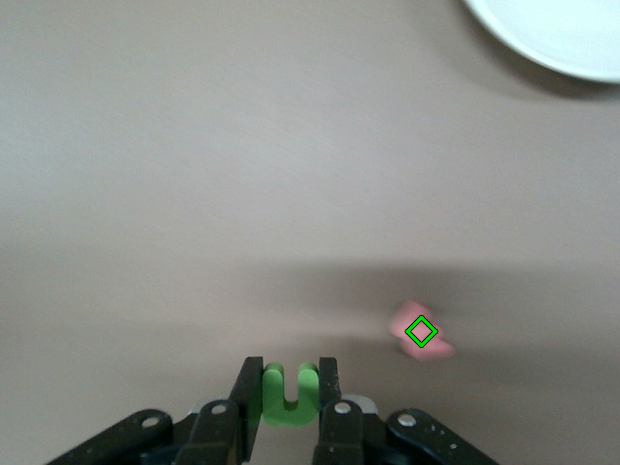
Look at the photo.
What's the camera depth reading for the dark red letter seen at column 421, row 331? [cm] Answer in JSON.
{"result_cm": 23.9}
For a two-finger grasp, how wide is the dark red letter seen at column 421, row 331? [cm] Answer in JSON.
{"result_cm": 2.7}
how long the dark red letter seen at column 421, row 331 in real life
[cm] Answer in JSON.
{"result_cm": 4.2}
